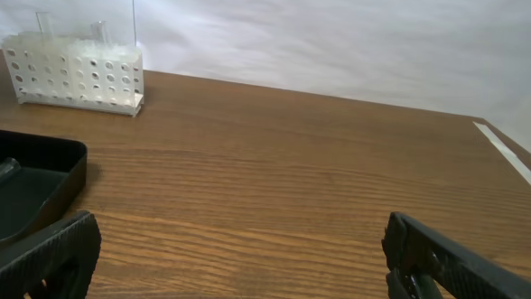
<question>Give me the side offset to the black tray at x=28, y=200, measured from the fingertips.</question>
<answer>Left by 22.5 cm</answer>
